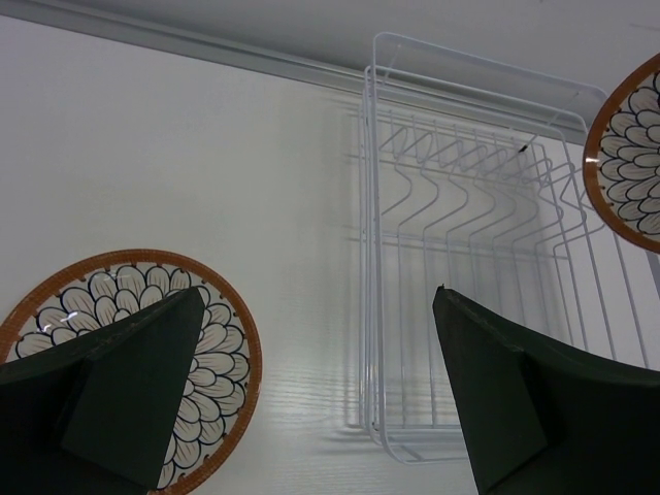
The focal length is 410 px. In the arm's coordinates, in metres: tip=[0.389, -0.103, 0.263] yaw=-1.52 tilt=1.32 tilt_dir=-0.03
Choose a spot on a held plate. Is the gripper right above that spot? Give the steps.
Held plate: at (629, 155)
Where the gripper would land: (251, 377)
Gap right in the picture ≈ 0.314 m
Gap up in the picture ≈ 0.183 m
Picture right, in the arm's axes = (cos(yaw), sin(yaw)) = (cos(-1.52), sin(-1.52)) = (0.051, -0.999)
Picture up, in the arm's axes = (-sin(yaw), cos(yaw)) = (0.999, 0.051)
Move = gap right × picture right + gap up × picture up = 0.314 × (0.051, -0.999) + 0.183 × (0.999, 0.051) = (0.199, -0.304) m
Target = tip + move = (0.389, -0.103) + (0.199, -0.304) = (0.588, -0.407) m
Length of the move = √(0.199² + (-0.304)²) = 0.363 m
Lined up (within 0.02 m)? 0.363 ≥ 0.02, so no
